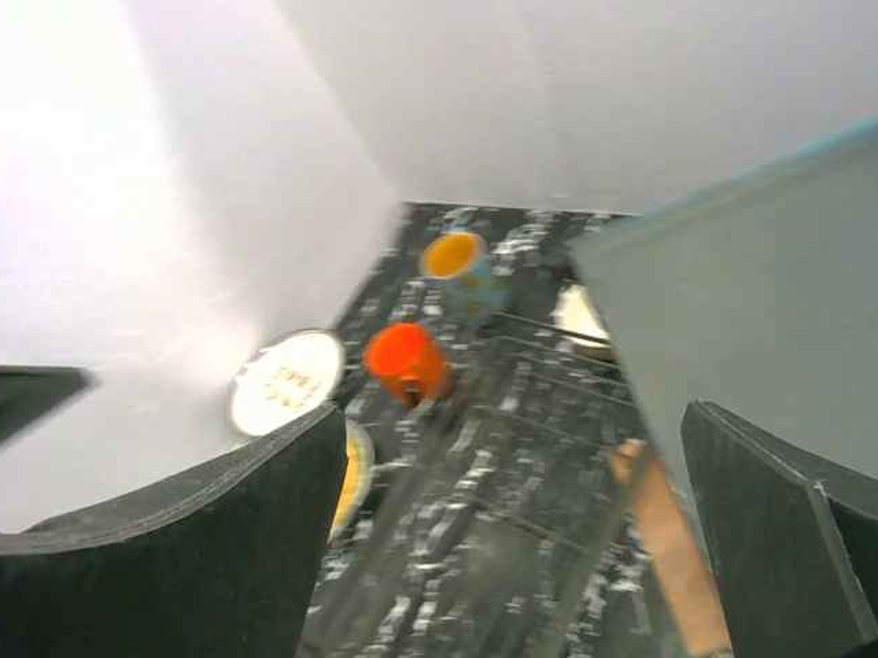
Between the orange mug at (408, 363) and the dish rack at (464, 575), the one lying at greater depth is the orange mug.
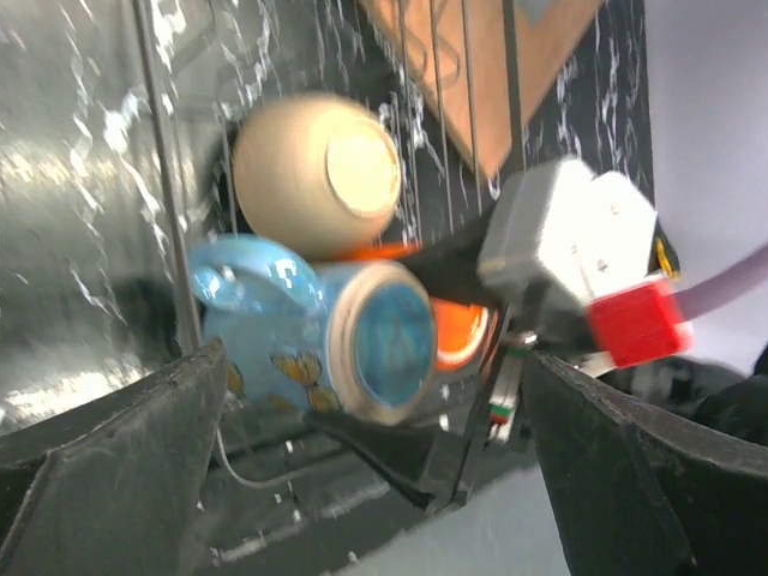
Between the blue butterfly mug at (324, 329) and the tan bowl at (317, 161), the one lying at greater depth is the tan bowl.
